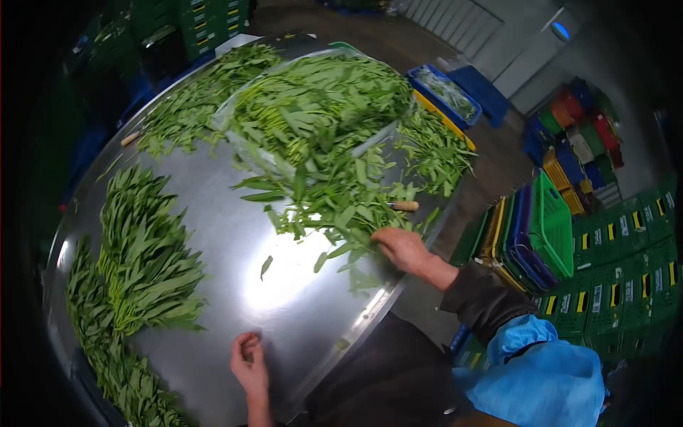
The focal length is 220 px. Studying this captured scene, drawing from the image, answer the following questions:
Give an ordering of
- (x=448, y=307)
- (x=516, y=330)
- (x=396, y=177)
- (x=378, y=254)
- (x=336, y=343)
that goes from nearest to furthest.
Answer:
(x=516, y=330), (x=448, y=307), (x=336, y=343), (x=378, y=254), (x=396, y=177)

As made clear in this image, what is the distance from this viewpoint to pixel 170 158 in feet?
1.537

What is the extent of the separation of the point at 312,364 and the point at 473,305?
39.0 cm

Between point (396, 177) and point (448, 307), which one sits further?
point (396, 177)

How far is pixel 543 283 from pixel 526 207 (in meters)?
0.501

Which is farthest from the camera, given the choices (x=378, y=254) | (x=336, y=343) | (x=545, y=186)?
(x=545, y=186)

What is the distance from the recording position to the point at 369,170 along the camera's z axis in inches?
25.15

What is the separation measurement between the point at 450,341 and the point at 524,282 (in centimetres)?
75.2

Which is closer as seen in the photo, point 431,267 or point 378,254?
point 431,267

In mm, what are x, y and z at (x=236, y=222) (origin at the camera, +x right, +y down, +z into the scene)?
(-310, 16, 489)

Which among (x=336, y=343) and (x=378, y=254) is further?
(x=378, y=254)

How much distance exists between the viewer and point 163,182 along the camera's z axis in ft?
1.455

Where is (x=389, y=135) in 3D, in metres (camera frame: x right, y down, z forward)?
(0.105, -0.283, 0.731)

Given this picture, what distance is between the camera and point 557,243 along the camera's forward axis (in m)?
1.176

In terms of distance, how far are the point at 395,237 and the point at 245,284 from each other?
1.176ft

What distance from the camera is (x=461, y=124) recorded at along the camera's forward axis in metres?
1.391

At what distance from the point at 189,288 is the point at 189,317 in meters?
0.074

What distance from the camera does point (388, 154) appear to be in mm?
688

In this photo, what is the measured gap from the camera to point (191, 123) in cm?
50.4

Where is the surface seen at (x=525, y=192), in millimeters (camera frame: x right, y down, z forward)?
(1157, -163, 1212)

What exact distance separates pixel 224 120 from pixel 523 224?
146.3cm

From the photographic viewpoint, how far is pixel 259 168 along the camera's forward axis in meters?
0.523

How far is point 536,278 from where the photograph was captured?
3.185 ft
